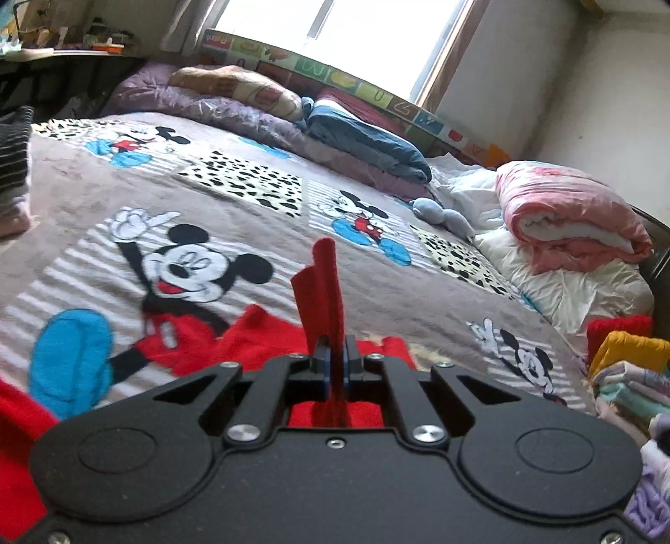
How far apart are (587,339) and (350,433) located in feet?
2.588

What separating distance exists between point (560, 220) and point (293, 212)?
2.641 feet

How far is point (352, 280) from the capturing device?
0.469 m

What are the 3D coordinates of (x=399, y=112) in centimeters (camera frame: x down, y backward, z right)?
(-81.9, -146.9, 32.4)

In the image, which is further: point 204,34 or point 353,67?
point 353,67

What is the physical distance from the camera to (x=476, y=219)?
1.195 m

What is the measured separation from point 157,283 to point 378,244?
0.462 metres

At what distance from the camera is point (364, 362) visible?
105 mm

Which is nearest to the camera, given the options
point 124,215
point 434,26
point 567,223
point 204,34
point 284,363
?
point 284,363

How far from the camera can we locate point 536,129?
157.6 centimetres

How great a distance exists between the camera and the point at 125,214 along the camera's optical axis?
36.1 centimetres

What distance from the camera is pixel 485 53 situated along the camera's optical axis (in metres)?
1.325

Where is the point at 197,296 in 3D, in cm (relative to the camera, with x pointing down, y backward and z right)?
(3.0, -30.3, -14.6)

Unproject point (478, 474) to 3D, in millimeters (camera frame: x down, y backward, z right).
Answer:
(39, -45, 27)

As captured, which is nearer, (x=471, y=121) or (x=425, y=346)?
(x=425, y=346)

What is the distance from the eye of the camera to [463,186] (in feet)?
4.146

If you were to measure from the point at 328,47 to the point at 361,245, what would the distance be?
4.479 feet

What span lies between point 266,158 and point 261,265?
57.6cm

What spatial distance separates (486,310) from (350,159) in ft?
2.543

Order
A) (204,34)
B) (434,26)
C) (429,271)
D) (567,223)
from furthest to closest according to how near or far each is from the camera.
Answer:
(434,26) > (204,34) > (567,223) > (429,271)

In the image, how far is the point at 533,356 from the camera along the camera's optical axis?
518 millimetres

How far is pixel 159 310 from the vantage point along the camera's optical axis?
0.864 feet

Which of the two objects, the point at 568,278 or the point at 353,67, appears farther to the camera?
the point at 353,67
